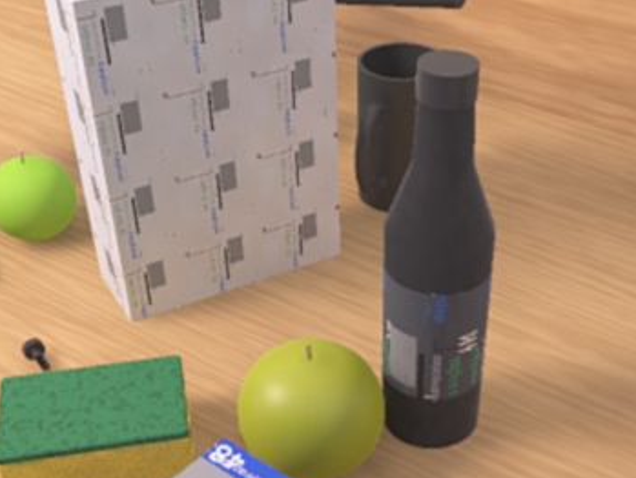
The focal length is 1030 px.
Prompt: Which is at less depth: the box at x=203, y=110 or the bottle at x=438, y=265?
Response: the bottle

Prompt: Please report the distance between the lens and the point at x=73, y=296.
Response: 73.9 centimetres.

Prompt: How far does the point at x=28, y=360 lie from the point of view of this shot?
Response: 68.2 centimetres from the camera.

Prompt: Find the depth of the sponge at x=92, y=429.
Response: 57.1 centimetres or so.

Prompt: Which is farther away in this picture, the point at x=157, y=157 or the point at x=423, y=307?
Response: The point at x=157, y=157, it's more distant.

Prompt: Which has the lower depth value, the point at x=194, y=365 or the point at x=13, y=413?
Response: The closer one is the point at x=13, y=413.

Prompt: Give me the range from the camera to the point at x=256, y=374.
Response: About 56.3 centimetres.

